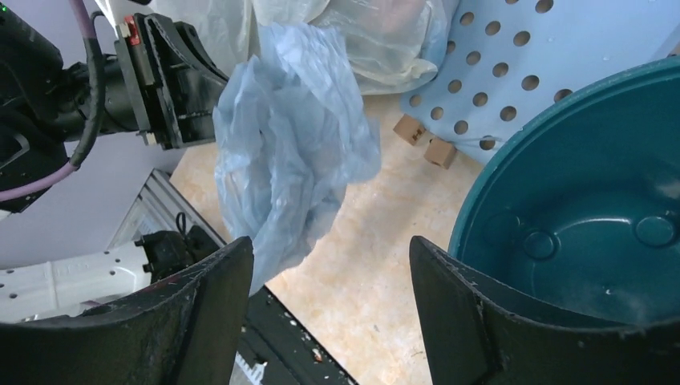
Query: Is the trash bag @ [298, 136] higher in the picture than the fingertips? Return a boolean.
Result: true
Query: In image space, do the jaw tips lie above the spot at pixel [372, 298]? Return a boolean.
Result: true
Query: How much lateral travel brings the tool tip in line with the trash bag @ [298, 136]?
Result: left: 0.027 m
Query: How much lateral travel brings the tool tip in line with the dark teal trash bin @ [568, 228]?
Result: right: 0.269 m
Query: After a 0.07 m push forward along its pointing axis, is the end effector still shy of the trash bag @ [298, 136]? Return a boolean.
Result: true
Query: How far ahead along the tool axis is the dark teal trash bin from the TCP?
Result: about 0.147 m
